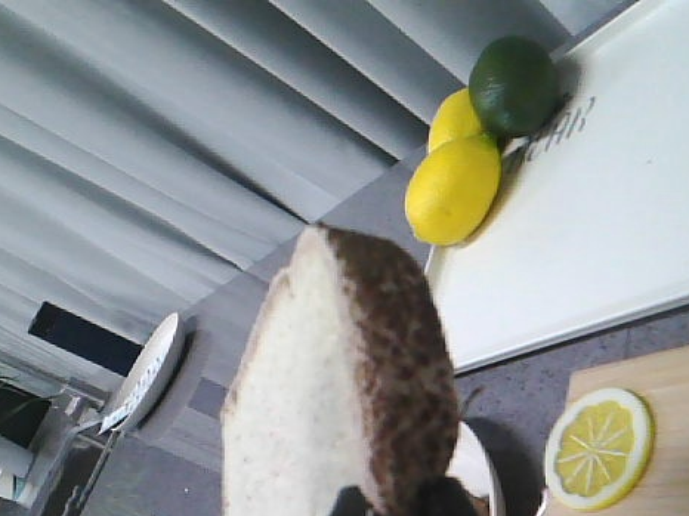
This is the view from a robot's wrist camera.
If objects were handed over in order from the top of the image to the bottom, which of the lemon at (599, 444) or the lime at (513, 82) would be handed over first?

The lime

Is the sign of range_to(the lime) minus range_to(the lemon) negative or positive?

Positive

